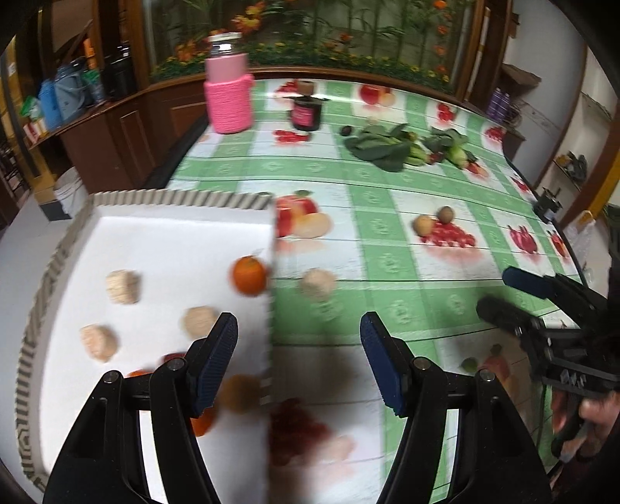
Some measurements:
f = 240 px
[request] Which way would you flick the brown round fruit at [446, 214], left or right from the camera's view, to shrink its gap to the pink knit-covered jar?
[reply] left
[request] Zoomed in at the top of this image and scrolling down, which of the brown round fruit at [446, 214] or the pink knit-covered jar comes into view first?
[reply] the pink knit-covered jar
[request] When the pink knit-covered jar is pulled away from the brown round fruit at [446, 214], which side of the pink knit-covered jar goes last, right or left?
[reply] right
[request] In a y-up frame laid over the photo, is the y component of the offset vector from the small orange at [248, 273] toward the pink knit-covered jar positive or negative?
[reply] positive
